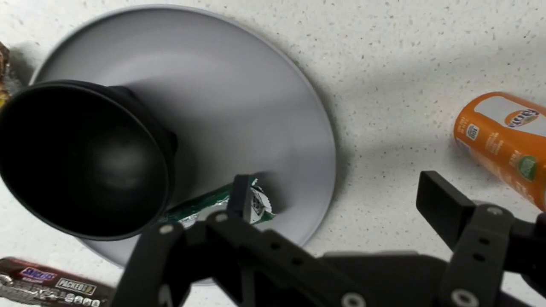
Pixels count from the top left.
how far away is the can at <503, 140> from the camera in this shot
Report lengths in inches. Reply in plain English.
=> 8.2 inches or so.
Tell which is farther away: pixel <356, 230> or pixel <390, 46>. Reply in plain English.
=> That's pixel <356, 230>.
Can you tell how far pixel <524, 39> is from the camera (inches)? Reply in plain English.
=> Somewhere near 9.5 inches.
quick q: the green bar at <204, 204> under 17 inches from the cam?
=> Yep.
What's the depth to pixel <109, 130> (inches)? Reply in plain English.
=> Its depth is about 10.3 inches.
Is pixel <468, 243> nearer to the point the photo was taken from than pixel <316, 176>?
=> Yep.
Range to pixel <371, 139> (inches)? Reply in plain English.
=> Pixel <371, 139> sits about 10.9 inches away.
